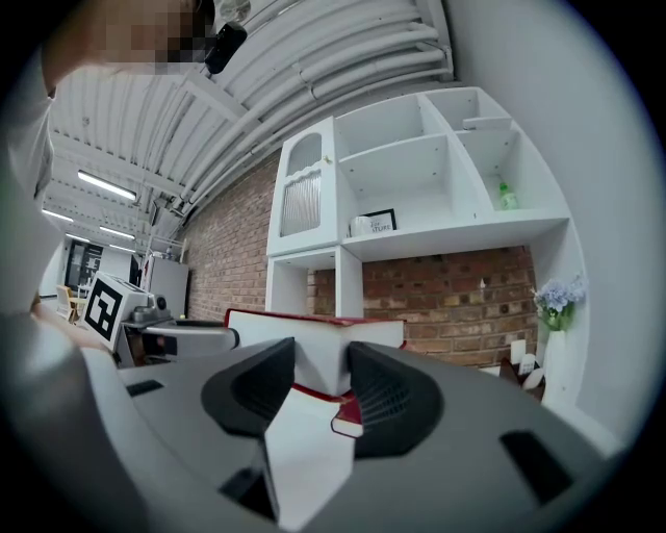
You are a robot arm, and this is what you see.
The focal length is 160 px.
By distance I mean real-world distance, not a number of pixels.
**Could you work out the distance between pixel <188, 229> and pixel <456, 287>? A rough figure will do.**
about 148 inches

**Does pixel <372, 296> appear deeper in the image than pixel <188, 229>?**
no

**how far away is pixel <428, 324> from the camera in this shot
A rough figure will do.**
about 21 inches

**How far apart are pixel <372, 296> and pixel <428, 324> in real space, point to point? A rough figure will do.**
about 10 inches

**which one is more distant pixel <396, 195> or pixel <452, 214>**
pixel <396, 195>

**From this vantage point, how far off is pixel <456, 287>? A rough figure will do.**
about 20 inches

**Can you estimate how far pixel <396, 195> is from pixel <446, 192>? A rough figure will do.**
about 8 inches

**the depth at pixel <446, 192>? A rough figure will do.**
about 19 inches

